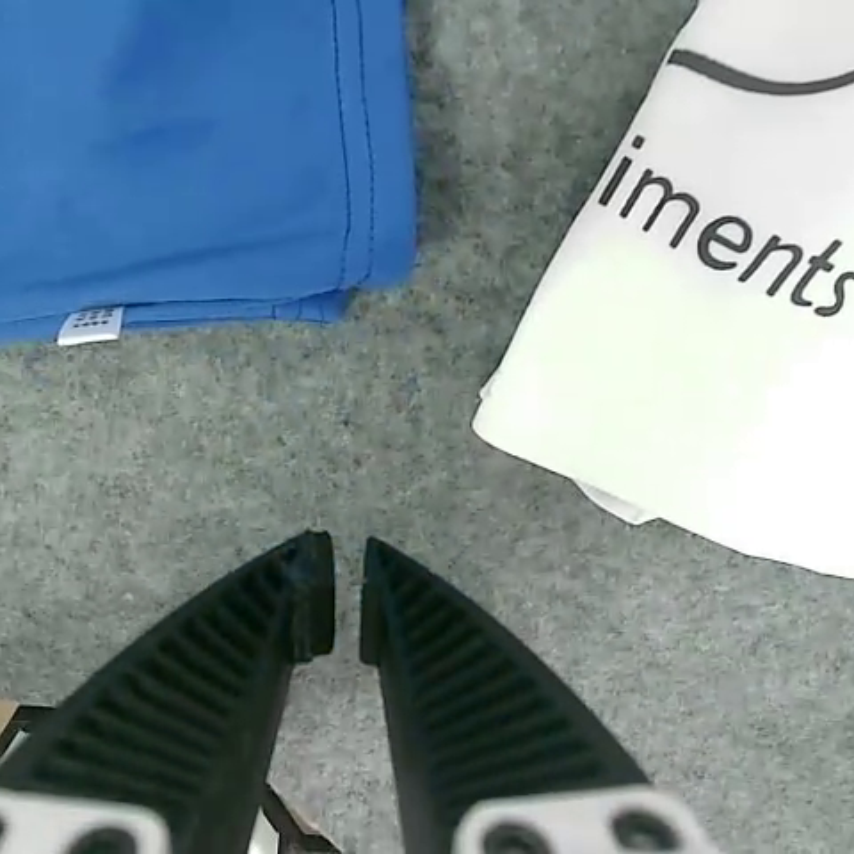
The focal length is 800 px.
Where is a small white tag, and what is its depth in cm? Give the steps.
Position in the image: (91, 322)
Endpoints: (59, 330), (123, 322)
Apparent size = sqrt((123 - 59)^2 + (330 - 322)^2) = 64 px
Physical size: about 1.8 cm
Distance = focal length * physical size / apparent size = 800 * 1.8 / 64 = 22.5 cm
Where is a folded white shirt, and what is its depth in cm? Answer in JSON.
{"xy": [746, 319], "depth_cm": 20.5}
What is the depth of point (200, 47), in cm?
19.7
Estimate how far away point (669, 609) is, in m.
0.260
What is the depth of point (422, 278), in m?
0.221
